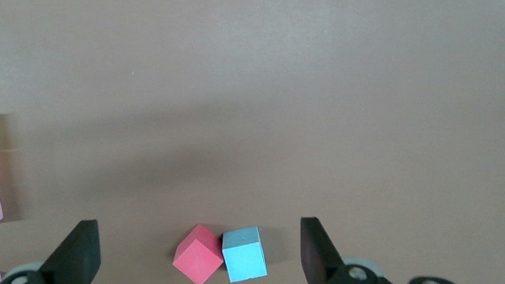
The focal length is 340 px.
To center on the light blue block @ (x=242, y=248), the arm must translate right.
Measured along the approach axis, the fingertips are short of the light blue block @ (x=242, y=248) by 36 cm.
